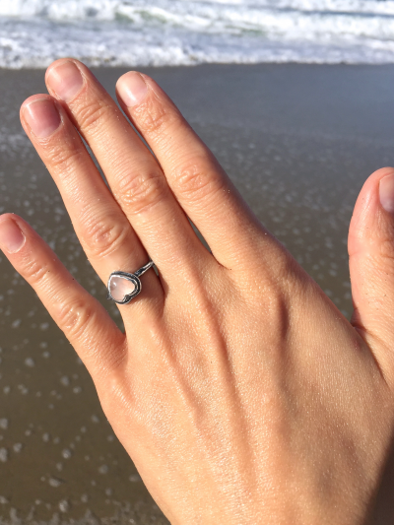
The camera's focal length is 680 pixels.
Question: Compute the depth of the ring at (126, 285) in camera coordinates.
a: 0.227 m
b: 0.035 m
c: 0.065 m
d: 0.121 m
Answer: a

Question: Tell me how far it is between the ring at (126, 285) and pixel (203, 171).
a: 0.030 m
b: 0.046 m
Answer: b

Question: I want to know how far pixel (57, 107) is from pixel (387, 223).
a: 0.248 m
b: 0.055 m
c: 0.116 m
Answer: c

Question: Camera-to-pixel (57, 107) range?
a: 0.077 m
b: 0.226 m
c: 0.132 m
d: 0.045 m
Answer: b

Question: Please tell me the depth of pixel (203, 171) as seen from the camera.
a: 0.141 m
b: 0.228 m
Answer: b

